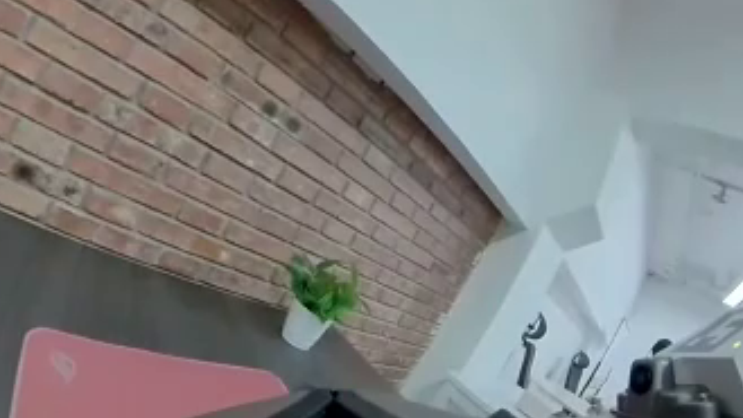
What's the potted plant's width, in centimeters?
14.8 cm.
